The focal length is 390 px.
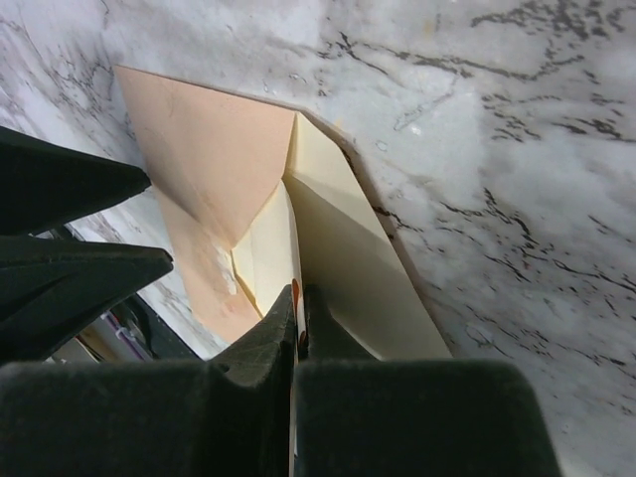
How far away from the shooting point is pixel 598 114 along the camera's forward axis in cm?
6.5

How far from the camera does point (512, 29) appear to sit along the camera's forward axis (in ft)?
0.220

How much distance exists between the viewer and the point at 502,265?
0.300 feet

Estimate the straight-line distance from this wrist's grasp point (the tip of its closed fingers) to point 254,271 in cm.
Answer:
3.3

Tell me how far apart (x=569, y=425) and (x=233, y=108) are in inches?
5.29

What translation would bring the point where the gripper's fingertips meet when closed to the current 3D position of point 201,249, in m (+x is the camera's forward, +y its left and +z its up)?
(0.052, 0.056, 0.015)

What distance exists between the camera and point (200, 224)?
0.187 metres

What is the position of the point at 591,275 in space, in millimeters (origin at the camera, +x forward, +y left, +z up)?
(79, -55, -7)

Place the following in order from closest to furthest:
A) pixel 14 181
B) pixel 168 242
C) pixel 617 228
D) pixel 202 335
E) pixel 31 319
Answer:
1. pixel 617 228
2. pixel 31 319
3. pixel 14 181
4. pixel 168 242
5. pixel 202 335

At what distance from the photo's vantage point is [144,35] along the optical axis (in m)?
0.142

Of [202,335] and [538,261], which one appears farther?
[202,335]

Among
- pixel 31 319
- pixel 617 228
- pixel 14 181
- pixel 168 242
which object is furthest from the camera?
pixel 168 242

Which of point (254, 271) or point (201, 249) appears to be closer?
point (254, 271)

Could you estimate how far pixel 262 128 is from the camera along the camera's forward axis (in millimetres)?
122

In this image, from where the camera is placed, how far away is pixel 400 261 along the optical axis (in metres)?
0.112

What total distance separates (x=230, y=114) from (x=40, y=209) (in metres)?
0.120

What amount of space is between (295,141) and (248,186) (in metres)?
0.035

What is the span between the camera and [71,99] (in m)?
0.223

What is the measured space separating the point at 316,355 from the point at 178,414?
0.051 metres

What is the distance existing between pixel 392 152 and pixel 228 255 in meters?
0.110

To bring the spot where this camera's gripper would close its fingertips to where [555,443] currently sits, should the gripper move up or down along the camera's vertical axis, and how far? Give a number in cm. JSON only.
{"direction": "down", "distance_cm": 3.7}

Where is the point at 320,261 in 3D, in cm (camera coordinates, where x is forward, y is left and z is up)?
(13.4, 0.0, -0.7)

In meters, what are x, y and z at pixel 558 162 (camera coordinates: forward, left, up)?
(0.073, -0.045, 0.015)

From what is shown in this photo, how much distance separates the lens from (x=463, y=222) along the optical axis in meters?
0.093

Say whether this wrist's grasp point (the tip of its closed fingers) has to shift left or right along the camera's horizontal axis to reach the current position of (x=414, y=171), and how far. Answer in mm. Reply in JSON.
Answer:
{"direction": "right", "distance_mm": 29}

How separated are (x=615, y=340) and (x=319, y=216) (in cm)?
8.1
